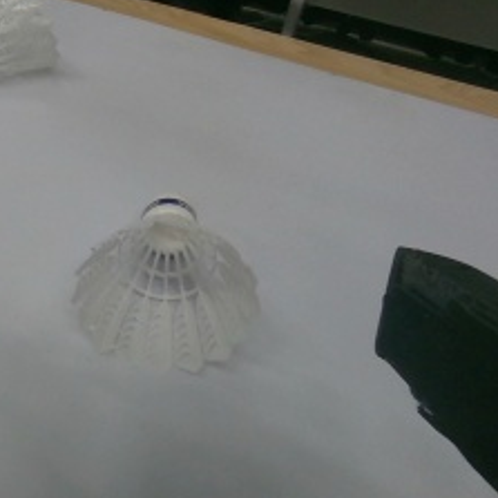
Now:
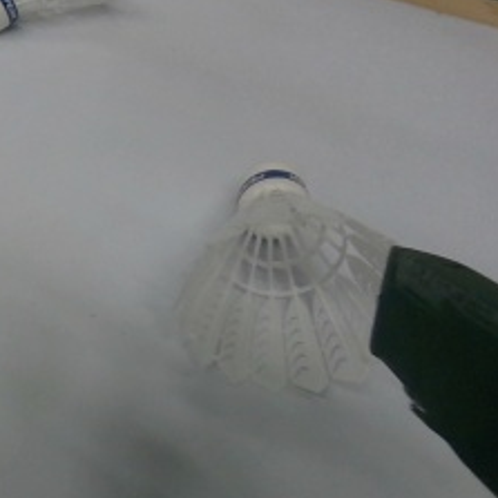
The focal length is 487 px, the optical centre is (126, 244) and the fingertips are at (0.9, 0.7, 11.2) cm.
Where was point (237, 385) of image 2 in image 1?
[132, 368]
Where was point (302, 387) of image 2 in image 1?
[184, 368]
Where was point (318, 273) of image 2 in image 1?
[201, 279]
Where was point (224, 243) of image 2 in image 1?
[124, 255]
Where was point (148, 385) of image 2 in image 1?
[57, 369]
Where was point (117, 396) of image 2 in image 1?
[31, 378]
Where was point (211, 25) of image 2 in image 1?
[138, 85]
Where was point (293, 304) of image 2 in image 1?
[181, 305]
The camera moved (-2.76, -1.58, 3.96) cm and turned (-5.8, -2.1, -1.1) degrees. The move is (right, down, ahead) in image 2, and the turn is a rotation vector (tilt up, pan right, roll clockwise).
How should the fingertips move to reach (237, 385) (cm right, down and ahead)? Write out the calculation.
Same point in image 1: (132, 368)
Lens distortion: small
Without the rotation = (132, 368) rotated by (5.8, 2.1, 1.1) degrees = (148, 317)
Parallax in x = 148 − 237 = -89 px
Pixels from centre = 148 − 126 = 22 px
Depth = (focal length × move right − pixels from centre × move ahead) / parallax = (487 × (-2.76) − 22 × 3.96) / (-89) = (-1344.12 − 87.12) / (-89) = -1431.24 / (-89) = 16.1 cm
Right of the camera = (x − centre x) × depth / focal length = (237 − 126) × 16.1 / 487 = 3.7 cm
Down from the camera = (y − centre y) × depth / focal length = (385 − 244) × 16.1 / 487 = 4.7 cm
Offset = (right, down, depth) − fingertips = (3.7, 4.7, 16.1) − (0.9, 0.7, 11.2) = (2.8, 4.0, 4.9) cm
Between the fingers? no
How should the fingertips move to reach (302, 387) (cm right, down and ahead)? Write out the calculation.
Same point in image 1: (184, 368)
Lens distortion: small
Without the rotation = (184, 368) rotated by (5.8, 2.1, 1.1) degrees = (199, 318)
Parallax in x = 199 − 302 = -103 px
Pixels from centre = 199 − 126 = 73 px
Depth = (focal length × move right − pixels from centre × move ahead) / parallax = (487 × (-2.76) − 73 × 3.96) / (-103) = (-1344.12 − 289.08) / (-103) = -1633.2 / (-103) = 15.9 cm
Right of the camera = (x − centre x) × depth / focal length = (302 − 126) × 15.9 / 487 = 5.7 cm
Down from the camera = (y − centre y) × depth / focal length = (387 − 244) × 15.9 / 487 = 4.7 cm
Offset = (right, down, depth) − fingertips = (5.7, 4.7, 15.9) − (0.9, 0.7, 11.2) = (4.8, 4.0, 4.7) cm
Between the fingers? no
